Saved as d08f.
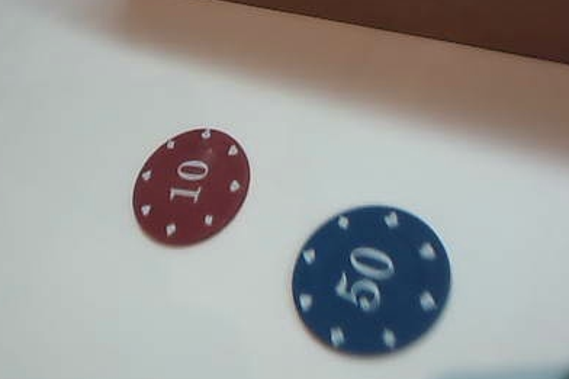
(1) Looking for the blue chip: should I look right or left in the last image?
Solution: right
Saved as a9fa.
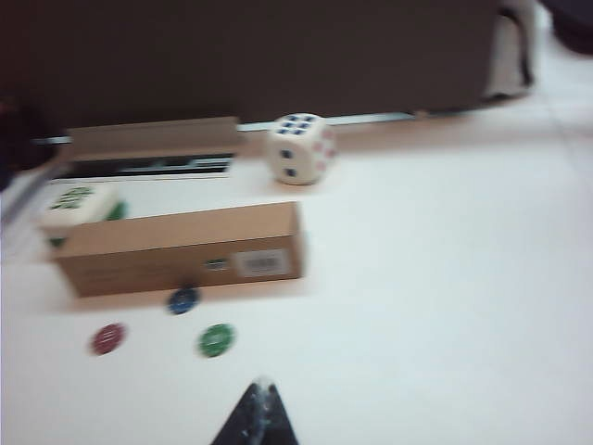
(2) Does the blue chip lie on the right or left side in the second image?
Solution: left
